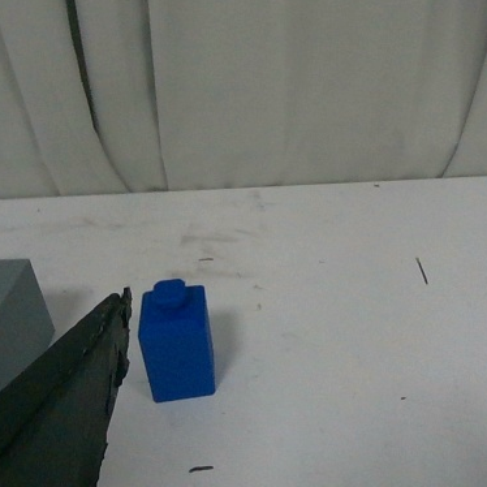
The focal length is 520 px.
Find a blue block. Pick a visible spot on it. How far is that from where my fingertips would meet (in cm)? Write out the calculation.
Where the fingertips would meet: pixel (317, 297), depth ≈ 10.0 cm
Blue block: pixel (173, 331), depth ≈ 34.1 cm
Ahead = object depth − fingertip depth = 34.1 − 10.0 = 24.1 cm
Right of the fingertips ≈ -7.6 cm
Down from the fingertips ≈ 7.7 cm
Straight-line distance = √(ahead² + right² + down²) = √(24.1² + (-7.6)² + 7.7²) = 26.4 cm
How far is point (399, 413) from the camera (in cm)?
36.6
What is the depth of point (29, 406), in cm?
7.0
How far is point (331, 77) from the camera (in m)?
0.544
